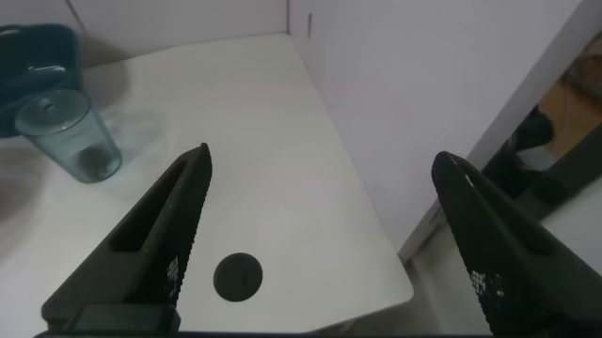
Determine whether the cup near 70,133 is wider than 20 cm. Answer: No
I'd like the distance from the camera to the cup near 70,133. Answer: Estimated at 36.2 cm.
